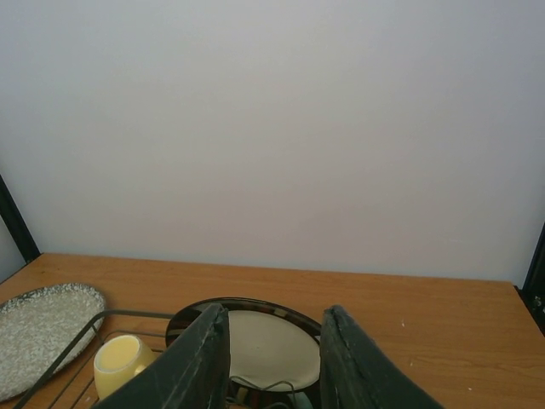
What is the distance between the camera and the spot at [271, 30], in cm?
52.8 cm
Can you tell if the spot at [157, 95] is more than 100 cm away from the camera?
No
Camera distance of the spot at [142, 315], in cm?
61.5 cm
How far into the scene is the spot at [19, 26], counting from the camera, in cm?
61.9 cm
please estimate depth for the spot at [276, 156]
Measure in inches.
24.6 in
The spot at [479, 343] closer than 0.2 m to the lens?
No
